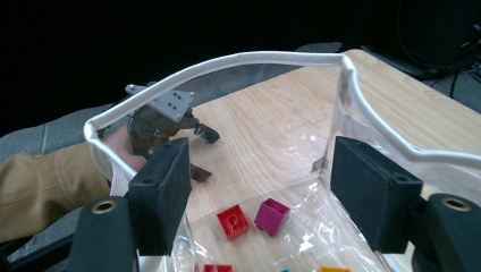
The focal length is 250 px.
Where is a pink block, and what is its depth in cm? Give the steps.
Location: (272, 211)
Opposite edges: (259, 210), (280, 221)
Span in the image = √((280 - 259)² + (221 - 210)²) = 24 px
True span ≈ 2.8 cm
Depth = focal length · true span / span in the image = 250 · 2.8 / 24 = 29.2 cm
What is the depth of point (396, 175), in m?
0.07
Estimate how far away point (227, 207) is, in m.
0.34
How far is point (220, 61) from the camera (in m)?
0.21
